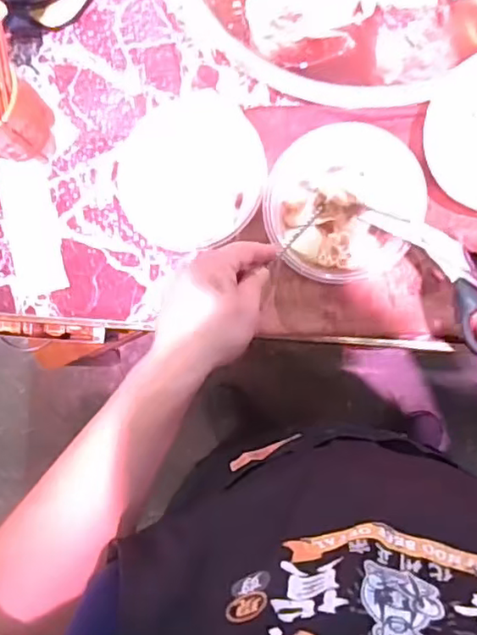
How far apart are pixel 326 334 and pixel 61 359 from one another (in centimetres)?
57.4

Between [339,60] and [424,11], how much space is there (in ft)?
0.30

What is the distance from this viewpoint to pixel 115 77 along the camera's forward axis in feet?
2.16

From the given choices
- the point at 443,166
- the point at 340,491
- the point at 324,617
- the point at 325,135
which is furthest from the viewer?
the point at 443,166

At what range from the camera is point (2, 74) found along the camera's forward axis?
20.86 inches

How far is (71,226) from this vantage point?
651mm

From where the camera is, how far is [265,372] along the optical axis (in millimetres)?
1361

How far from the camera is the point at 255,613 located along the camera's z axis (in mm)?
271

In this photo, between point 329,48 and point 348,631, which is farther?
point 329,48

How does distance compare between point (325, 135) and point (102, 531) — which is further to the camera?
point (325, 135)

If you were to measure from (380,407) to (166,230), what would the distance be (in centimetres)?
90.1

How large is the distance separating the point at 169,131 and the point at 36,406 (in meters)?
0.98

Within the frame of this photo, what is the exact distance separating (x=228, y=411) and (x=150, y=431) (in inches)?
37.64

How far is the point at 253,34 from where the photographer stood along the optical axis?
66.6 centimetres

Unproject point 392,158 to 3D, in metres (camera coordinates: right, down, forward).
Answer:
(0.132, -0.137, 0.565)

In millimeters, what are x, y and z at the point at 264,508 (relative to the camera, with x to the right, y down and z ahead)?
(15, 114, 353)

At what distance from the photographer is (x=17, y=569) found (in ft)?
1.20

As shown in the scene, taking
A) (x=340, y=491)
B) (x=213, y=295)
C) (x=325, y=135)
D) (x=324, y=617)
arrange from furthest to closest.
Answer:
(x=325, y=135)
(x=213, y=295)
(x=340, y=491)
(x=324, y=617)

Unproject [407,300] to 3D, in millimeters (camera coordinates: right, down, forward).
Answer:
(162, -14, 618)

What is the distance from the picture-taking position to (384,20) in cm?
67.0

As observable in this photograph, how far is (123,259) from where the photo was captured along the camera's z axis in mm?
645

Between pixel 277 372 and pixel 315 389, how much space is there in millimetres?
95
